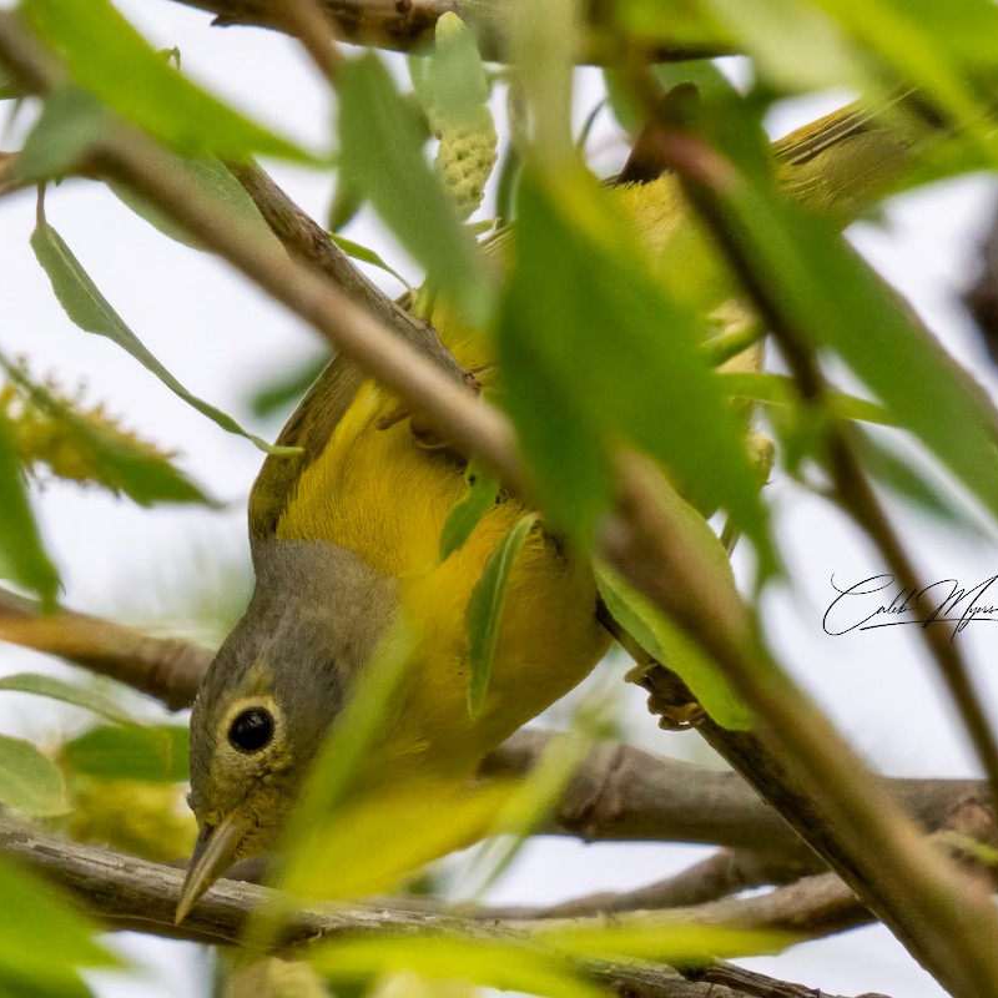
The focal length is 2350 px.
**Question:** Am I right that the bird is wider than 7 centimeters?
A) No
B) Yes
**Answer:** A

